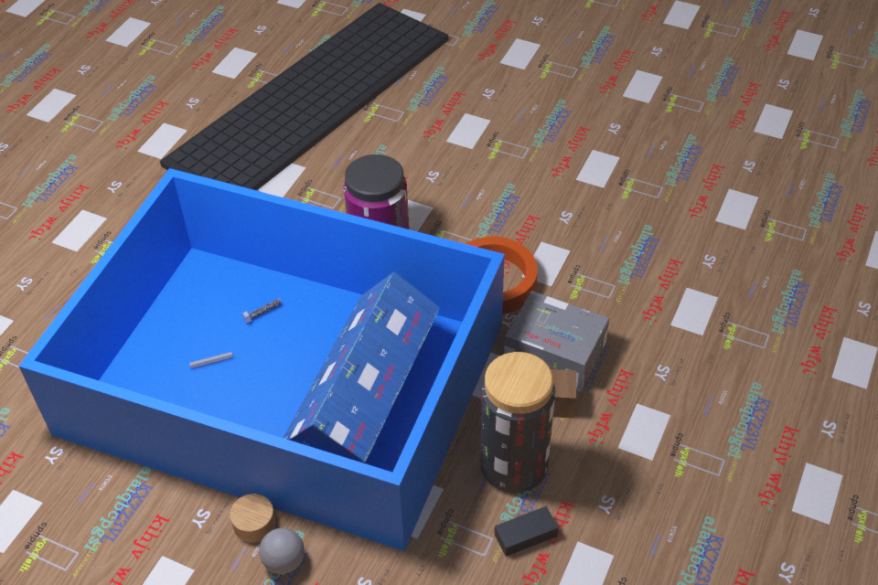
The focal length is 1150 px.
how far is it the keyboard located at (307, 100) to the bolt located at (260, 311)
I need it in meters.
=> 0.37 m
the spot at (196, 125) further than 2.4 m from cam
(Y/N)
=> N
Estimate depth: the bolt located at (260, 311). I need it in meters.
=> 1.31 m, roughly.
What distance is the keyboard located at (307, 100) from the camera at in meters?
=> The depth is 1.55 m.
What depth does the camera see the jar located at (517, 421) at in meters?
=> Its depth is about 1.06 m.
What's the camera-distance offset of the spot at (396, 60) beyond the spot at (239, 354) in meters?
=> 0.32 m.
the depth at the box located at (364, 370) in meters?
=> Looks like 1.16 m.
